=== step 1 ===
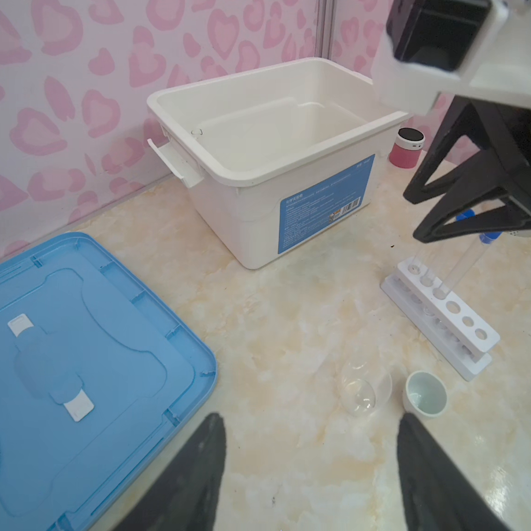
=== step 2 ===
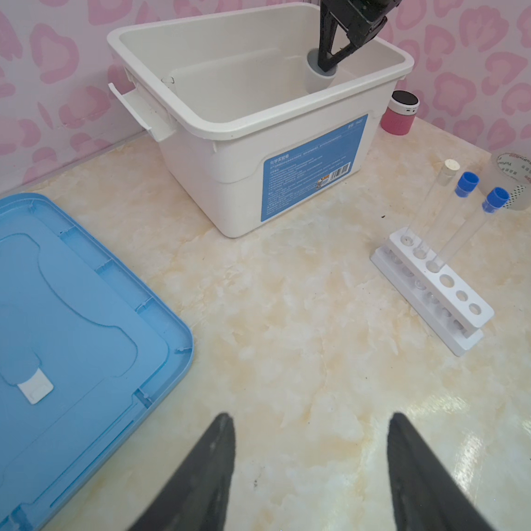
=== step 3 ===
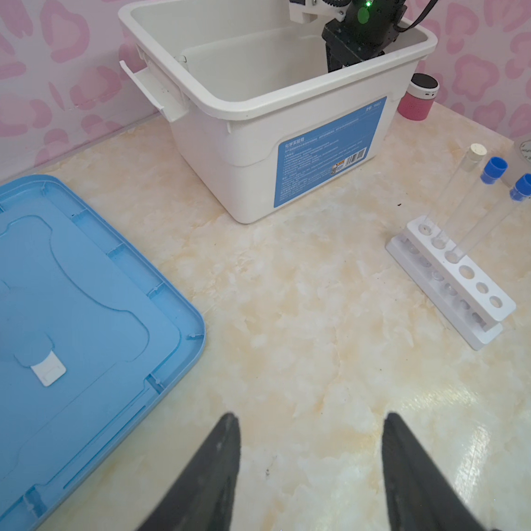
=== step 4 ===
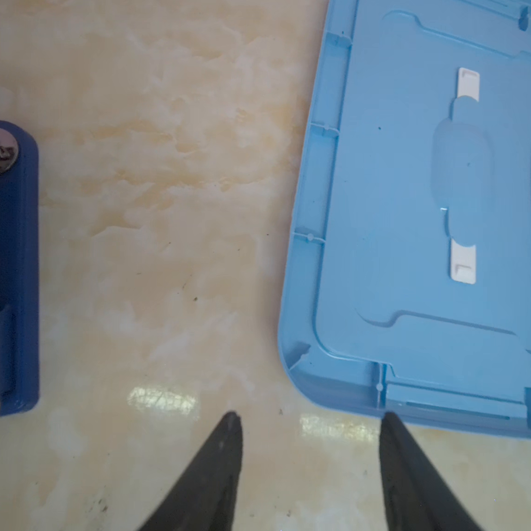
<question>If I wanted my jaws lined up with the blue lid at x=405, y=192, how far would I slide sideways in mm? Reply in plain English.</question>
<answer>Looks like 72mm right.</answer>
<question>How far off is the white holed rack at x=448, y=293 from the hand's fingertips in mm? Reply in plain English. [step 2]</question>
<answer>Close to 302mm.</answer>
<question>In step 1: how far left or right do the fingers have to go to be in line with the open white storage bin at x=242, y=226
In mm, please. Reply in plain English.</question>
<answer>Roughly 77mm left.</answer>
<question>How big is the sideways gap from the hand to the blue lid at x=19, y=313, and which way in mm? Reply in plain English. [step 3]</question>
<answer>Best guess: 287mm left.</answer>
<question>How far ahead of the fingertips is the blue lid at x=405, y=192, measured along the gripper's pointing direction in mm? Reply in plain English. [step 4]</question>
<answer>Looks like 154mm.</answer>
